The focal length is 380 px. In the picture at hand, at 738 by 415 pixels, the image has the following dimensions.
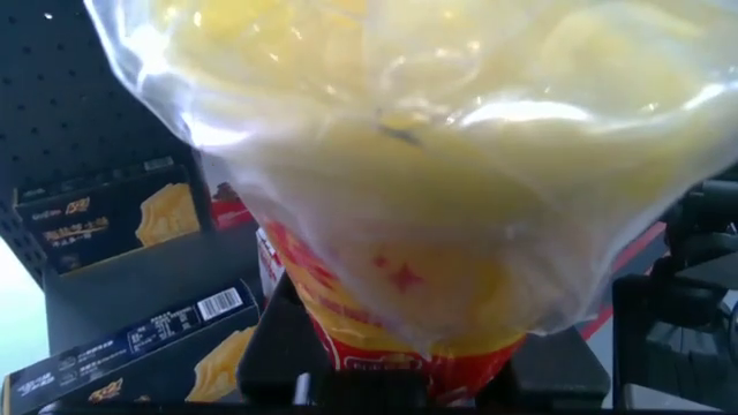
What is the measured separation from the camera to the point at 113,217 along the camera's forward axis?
0.416m

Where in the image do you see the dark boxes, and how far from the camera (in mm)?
(110, 225), 418 mm

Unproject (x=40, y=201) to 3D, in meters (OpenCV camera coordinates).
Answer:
(-0.324, -0.011, 0.369)

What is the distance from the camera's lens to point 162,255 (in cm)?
45.5

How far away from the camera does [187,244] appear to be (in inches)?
18.64

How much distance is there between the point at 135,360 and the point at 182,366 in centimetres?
3.8

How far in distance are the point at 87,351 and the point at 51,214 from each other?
202 mm

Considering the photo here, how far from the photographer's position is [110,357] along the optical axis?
258mm

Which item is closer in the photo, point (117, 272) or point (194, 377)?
point (194, 377)

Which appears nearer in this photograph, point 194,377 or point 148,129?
point 194,377

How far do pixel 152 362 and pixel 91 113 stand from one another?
0.272 m

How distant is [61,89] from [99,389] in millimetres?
285

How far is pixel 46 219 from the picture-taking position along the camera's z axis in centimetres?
37.9

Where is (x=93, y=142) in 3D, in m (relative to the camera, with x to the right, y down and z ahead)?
(-0.293, -0.075, 0.398)

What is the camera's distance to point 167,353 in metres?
0.278

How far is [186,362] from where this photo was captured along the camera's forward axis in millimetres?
294

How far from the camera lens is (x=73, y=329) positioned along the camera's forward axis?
0.370 meters
